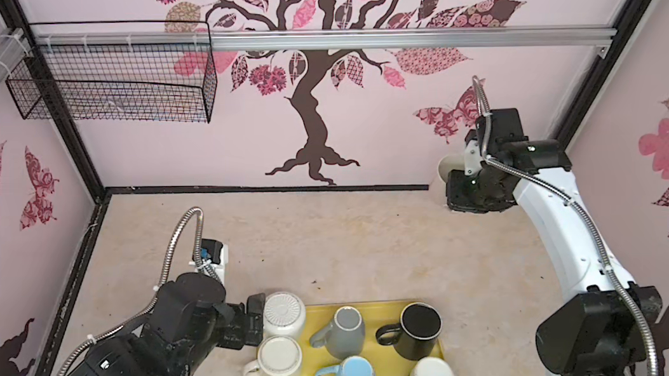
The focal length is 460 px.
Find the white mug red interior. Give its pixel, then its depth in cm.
(277, 358), 85.1 cm
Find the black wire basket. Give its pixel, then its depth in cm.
(96, 65), 96.0 cm
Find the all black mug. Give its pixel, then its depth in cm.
(415, 335), 86.1 cm
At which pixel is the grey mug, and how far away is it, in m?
(344, 338), 0.868 m
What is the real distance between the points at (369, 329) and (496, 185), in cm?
37.1
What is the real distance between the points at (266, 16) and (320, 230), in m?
0.502
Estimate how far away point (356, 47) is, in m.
0.993
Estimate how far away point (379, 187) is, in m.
1.254
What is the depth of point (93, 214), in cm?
124.6
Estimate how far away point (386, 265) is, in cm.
108.6
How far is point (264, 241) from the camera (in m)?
1.128
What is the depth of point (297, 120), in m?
1.144
